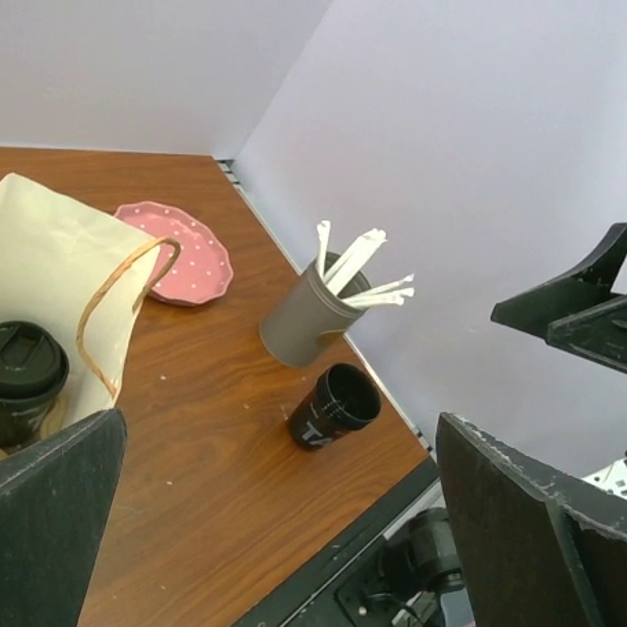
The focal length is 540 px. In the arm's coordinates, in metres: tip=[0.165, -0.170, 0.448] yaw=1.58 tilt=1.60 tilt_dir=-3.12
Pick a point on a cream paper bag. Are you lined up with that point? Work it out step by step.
Cream paper bag: pixel (28, 255)
Spot straight below the gripper: below the picture
Offset right in the picture ~ -0.102 m
Offset up in the picture ~ 0.261 m
Picture right, in the arm's axes = (cos(yaw), sin(yaw)) = (cos(1.58), sin(1.58)) = (-0.009, 1.000)
Picture up, in the arm's axes = (-sin(yaw), cos(yaw)) = (-1.000, -0.009)
Move = offset right * picture right + offset up * picture up = -0.102 * (-0.009, 1.000) + 0.261 * (-1.000, -0.009) = (-0.260, -0.104) m
Target = tip + move = (0.165, -0.170) + (-0.260, -0.104) = (-0.095, -0.274) m
Length of the move = sqrt((-0.260)**2 + (-0.104)**2) = 0.280 m
Lined up (within 0.02 m)? 0.280 >= 0.02, so no
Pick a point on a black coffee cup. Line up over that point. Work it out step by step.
Black coffee cup: pixel (10, 365)
Spot straight below the gripper: below the picture
Offset right in the picture ~ -0.082 m
Offset up in the picture ~ 0.205 m
Picture right, in the arm's axes = (cos(yaw), sin(yaw)) = (cos(1.58), sin(1.58)) = (-0.009, 1.000)
Picture up, in the arm's axes = (-sin(yaw), cos(yaw)) = (-1.000, -0.009)
Move = offset right * picture right + offset up * picture up = -0.082 * (-0.009, 1.000) + 0.205 * (-1.000, -0.009) = (-0.204, -0.084) m
Target = tip + move = (0.165, -0.170) + (-0.204, -0.084) = (-0.039, -0.254) m
Length of the move = sqrt((-0.204)**2 + (-0.084)**2) = 0.221 m
Already lined up (within 0.02 m)? 0.221 >= 0.02, so no
